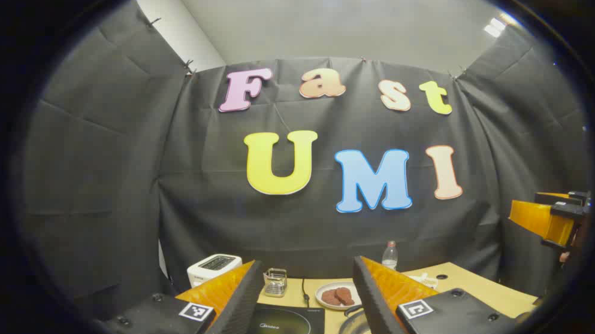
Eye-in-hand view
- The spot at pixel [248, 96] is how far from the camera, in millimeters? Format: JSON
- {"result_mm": 1063}
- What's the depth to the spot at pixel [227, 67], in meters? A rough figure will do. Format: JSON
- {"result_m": 1.17}
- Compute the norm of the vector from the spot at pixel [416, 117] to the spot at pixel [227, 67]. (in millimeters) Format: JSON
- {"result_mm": 1324}
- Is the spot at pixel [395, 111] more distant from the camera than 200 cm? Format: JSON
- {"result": false}
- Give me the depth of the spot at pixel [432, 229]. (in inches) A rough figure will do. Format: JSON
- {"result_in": 29}
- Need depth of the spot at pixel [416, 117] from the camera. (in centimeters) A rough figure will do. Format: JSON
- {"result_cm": 93}
